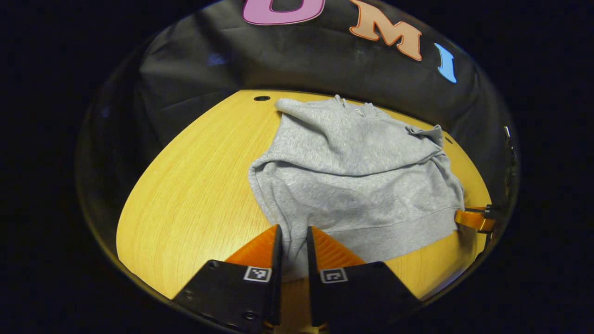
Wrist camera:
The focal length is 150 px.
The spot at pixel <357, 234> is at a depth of 14 centimeters.
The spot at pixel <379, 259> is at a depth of 11 centimeters.
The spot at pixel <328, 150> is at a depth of 21 centimeters.
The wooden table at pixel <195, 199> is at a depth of 16 centimeters.
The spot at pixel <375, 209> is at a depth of 15 centimeters.
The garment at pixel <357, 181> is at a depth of 19 centimeters.
